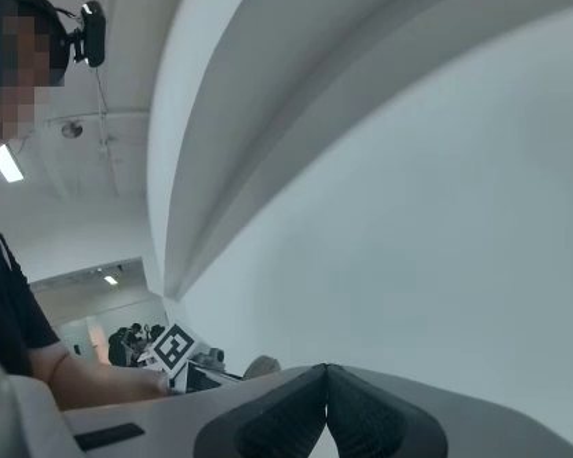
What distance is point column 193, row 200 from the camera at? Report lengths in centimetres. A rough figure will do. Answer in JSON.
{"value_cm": 75}

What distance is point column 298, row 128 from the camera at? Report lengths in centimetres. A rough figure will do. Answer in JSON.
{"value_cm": 43}

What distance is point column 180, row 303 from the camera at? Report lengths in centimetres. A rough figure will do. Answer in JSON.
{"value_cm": 266}

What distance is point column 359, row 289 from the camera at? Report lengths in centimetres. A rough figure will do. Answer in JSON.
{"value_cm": 33}

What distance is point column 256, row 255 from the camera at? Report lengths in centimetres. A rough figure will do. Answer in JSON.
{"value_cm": 63}

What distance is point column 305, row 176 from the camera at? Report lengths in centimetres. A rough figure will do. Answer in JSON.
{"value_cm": 42}

